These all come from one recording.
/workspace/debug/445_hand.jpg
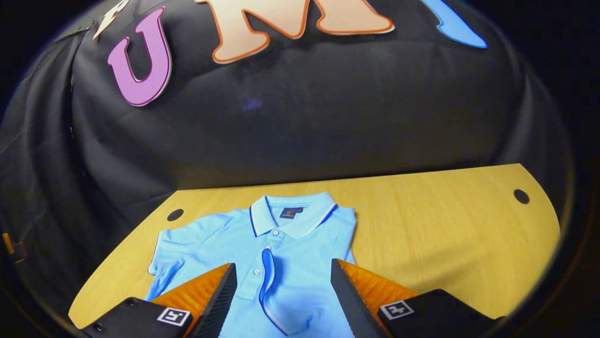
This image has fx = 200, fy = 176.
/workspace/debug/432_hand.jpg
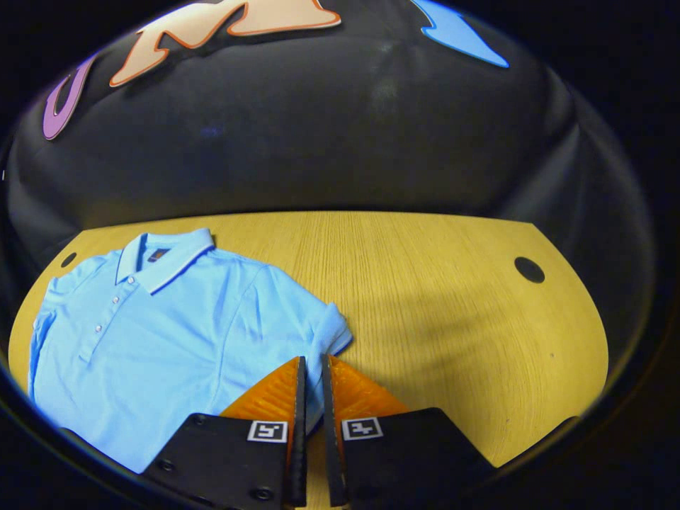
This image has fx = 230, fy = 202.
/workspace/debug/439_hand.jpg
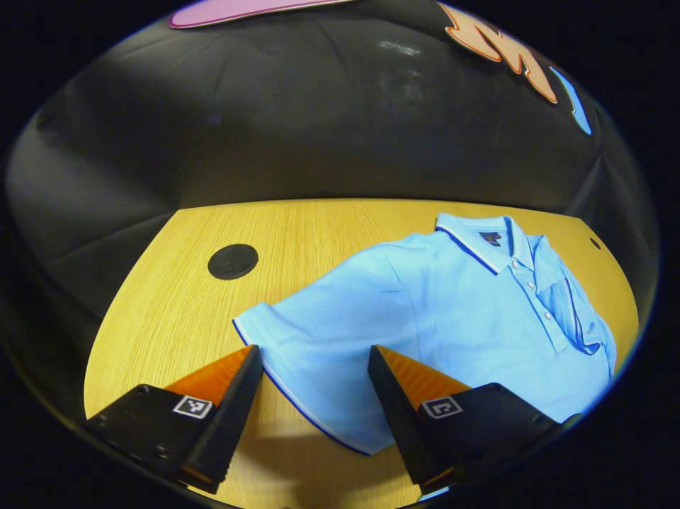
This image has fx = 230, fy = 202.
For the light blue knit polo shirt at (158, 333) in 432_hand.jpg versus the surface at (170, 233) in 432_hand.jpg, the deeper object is the surface at (170, 233) in 432_hand.jpg.
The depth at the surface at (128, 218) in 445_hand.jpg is 537mm.
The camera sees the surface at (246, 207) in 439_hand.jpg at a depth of 296mm.
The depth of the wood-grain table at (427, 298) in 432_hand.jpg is 203mm.
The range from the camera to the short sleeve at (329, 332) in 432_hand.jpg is 149mm.
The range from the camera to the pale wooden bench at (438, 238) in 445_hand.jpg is 204mm.
